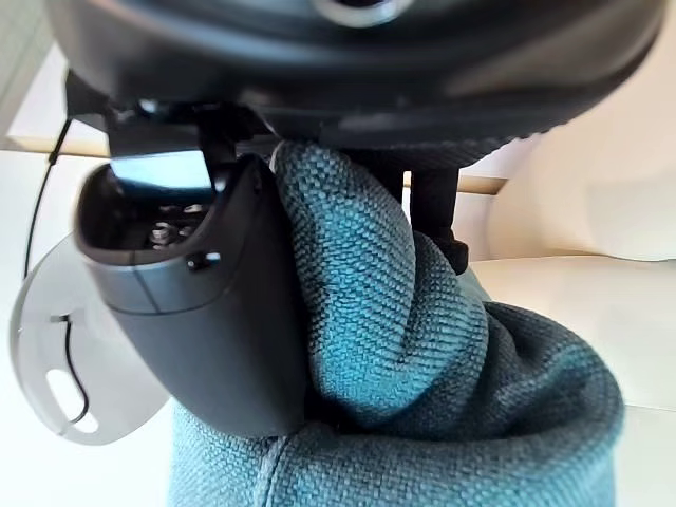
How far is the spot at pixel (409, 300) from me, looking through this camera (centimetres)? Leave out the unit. 6.6
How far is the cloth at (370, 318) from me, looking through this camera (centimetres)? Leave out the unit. 6.3
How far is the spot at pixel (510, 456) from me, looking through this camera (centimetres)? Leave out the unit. 6.2
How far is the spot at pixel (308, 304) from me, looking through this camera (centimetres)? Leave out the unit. 6.5
